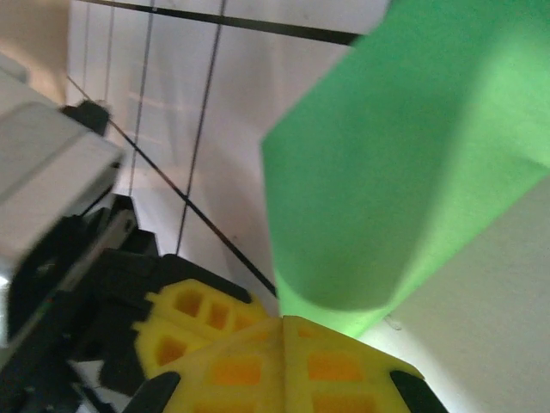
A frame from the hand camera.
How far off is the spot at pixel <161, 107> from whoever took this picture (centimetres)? 23.0 cm from the camera.
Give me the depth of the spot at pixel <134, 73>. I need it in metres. I'd estimate 0.269 m.
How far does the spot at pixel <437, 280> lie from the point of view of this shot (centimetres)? About 9.2 cm.
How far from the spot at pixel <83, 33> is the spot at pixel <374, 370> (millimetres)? My estimate is 476 mm.
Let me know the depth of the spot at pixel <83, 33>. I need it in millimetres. Close to 396 mm.
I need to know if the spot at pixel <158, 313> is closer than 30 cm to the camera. Yes.
